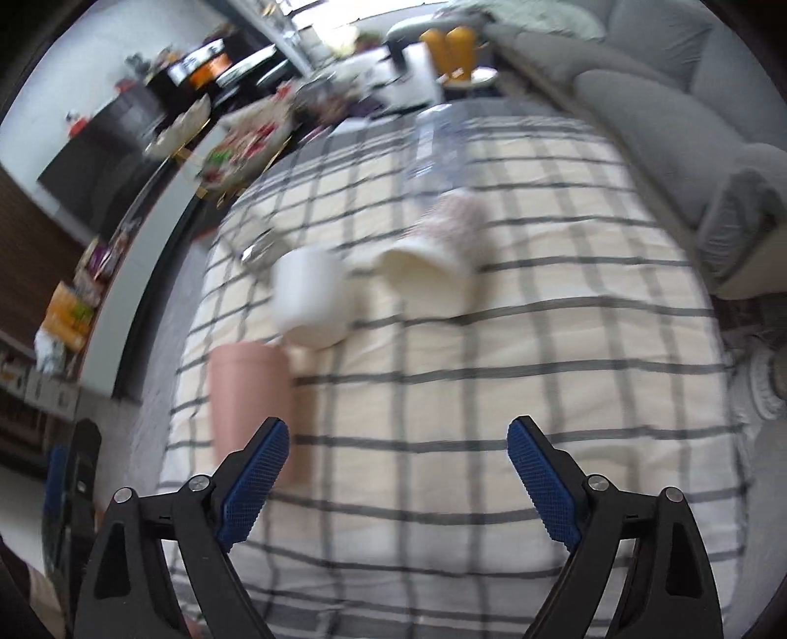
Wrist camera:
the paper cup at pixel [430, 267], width 8.6 centimeters
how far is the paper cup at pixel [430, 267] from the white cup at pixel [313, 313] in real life 9.3 centimeters
